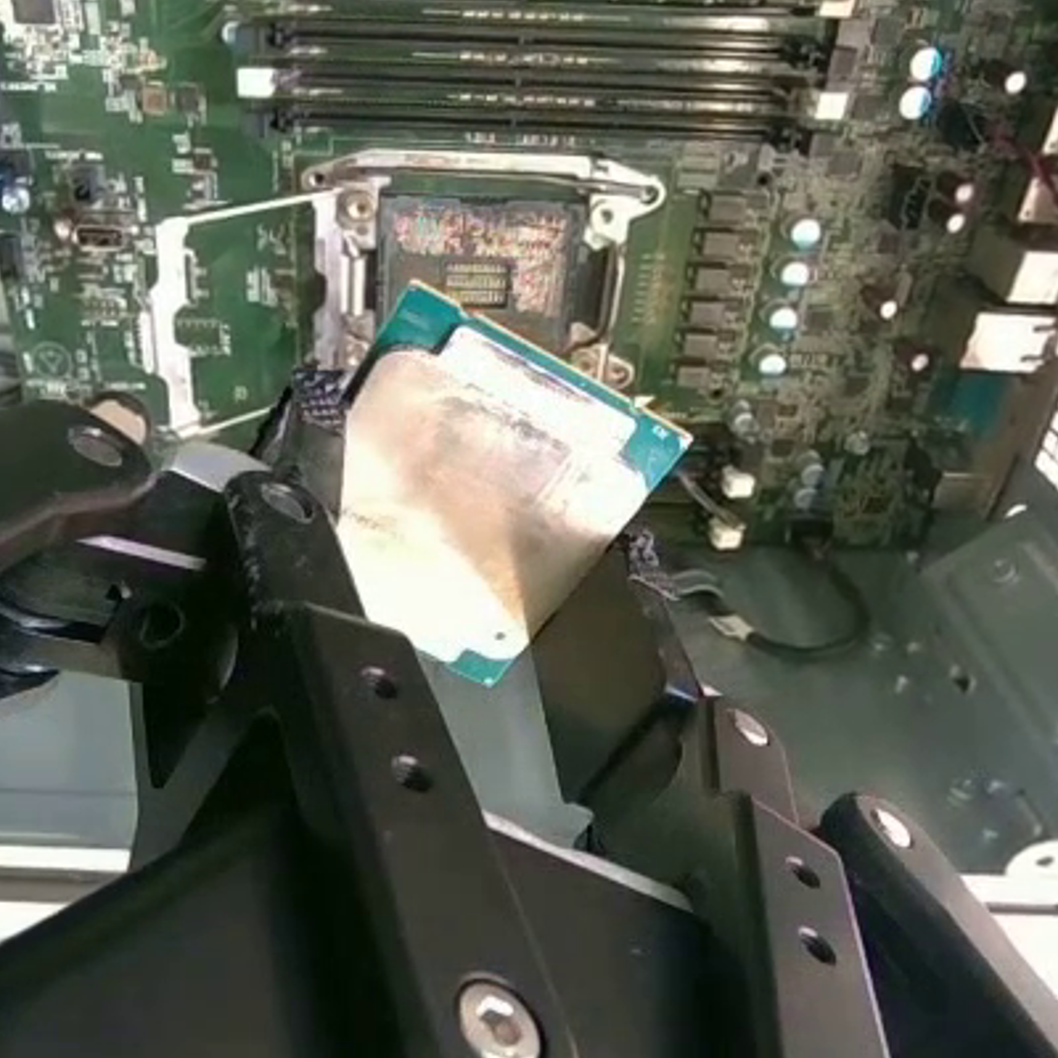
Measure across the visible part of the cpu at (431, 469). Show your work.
Actual size ≈ 3.9 cm
Edge pixels: (345, 419), (592, 564)
Size in the image = sqrt((592 - 345)^2 + (564 - 419)^2) = 286 px
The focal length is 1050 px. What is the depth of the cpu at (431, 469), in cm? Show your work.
Depth = focal length * actual size / size in the image = 1050 * 3.9 / 286 = 14.3 cm
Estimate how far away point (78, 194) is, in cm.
29.2
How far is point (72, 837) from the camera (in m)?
0.24
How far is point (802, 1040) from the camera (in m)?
0.07
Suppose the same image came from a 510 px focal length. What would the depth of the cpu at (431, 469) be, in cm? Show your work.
Depth = focal length * actual size / size in the image = 510 * 3.9 / 286 = 7.0 cm
